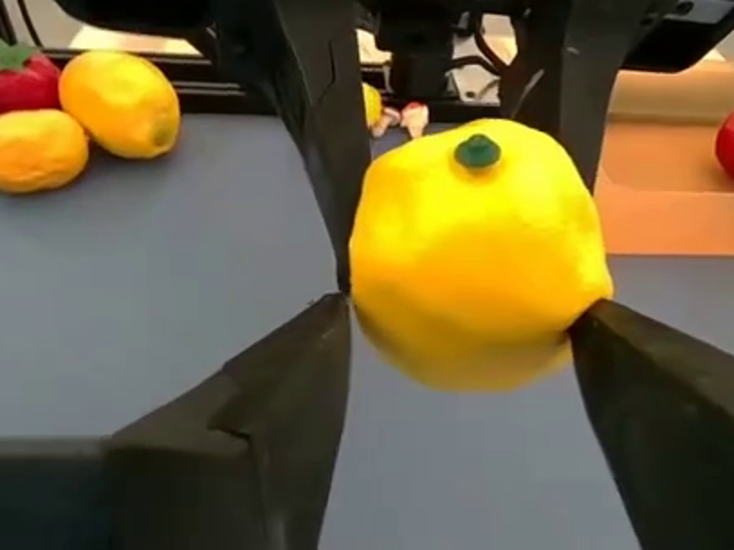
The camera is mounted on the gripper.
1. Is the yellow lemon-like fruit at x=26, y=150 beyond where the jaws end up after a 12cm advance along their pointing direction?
yes
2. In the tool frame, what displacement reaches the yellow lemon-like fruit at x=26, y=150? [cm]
left: 26.4cm, down: 3.4cm, forward: 28.7cm
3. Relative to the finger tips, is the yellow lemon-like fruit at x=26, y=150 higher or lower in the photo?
higher
